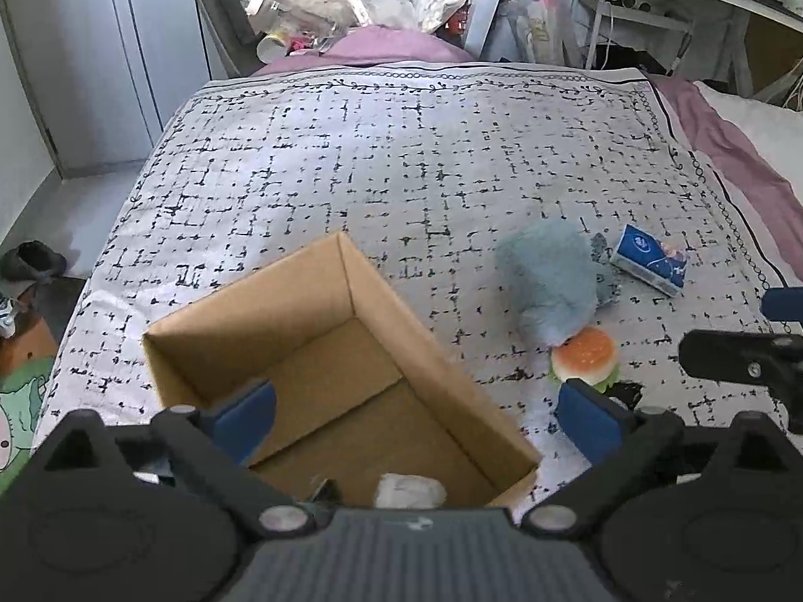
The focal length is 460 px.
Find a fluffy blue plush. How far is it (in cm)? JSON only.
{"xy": [555, 270], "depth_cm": 31.0}
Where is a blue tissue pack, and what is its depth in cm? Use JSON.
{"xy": [641, 255], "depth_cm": 38.1}
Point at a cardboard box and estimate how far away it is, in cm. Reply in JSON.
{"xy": [370, 395], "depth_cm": 32.3}
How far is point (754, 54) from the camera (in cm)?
101.2
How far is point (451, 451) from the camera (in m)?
0.296
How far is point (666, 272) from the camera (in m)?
0.372
